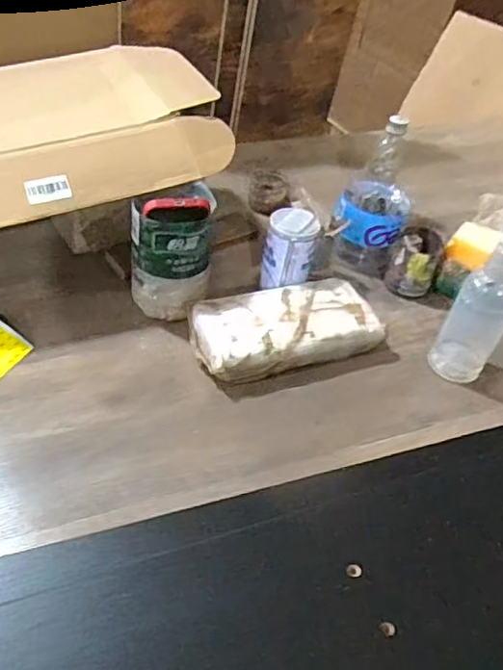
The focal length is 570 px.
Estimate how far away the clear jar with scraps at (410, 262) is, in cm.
83.2
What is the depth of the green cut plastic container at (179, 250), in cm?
73.4
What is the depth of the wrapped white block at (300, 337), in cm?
73.0
